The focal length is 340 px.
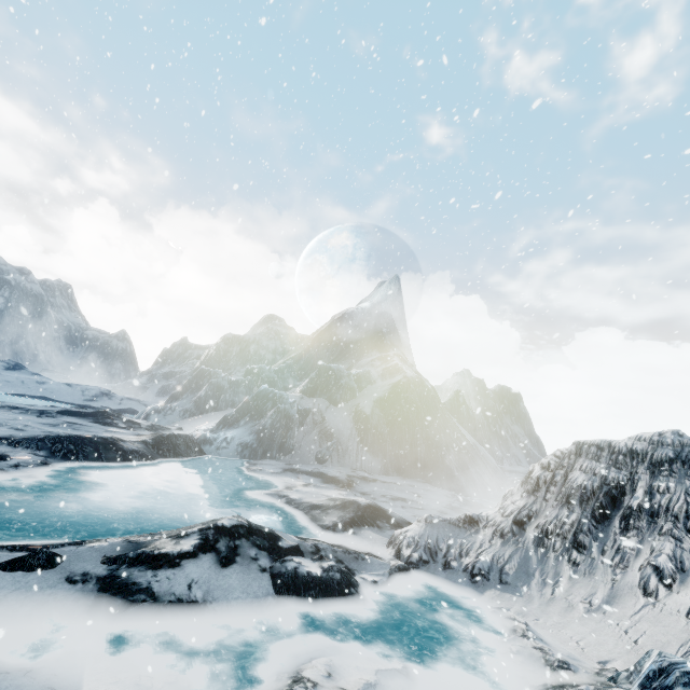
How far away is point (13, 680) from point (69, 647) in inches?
35.9

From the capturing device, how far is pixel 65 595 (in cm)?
567

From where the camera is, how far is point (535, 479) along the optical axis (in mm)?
11938

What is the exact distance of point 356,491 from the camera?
67.1 ft

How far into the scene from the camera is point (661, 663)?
5.30m

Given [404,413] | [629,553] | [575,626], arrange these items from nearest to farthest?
[575,626]
[629,553]
[404,413]

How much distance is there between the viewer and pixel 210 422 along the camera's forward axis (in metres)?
35.1

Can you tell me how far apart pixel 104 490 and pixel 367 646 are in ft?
36.8

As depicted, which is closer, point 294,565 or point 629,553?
point 294,565

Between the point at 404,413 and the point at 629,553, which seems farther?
the point at 404,413

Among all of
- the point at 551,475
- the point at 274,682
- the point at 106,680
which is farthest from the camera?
the point at 551,475

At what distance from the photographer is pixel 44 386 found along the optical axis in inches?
1986

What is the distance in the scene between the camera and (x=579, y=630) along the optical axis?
7547mm

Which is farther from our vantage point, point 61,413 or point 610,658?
point 61,413

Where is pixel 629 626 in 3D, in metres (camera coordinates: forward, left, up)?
(7.38, -6.07, -6.03)

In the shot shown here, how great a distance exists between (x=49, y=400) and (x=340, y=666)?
183 ft

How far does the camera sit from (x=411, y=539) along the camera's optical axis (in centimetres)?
1085

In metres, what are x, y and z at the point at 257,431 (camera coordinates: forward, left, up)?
(28.09, 7.16, -7.07)

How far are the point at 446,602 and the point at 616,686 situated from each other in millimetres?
3830

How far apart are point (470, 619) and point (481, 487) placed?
25966mm

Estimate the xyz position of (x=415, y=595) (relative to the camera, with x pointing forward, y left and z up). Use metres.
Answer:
(8.57, -1.75, -6.23)

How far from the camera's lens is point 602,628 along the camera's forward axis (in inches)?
295

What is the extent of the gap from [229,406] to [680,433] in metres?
39.0
